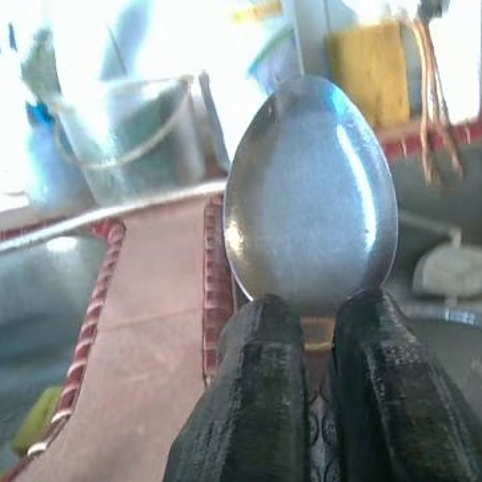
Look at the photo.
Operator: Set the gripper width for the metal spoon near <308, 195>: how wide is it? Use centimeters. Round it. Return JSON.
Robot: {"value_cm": 4}
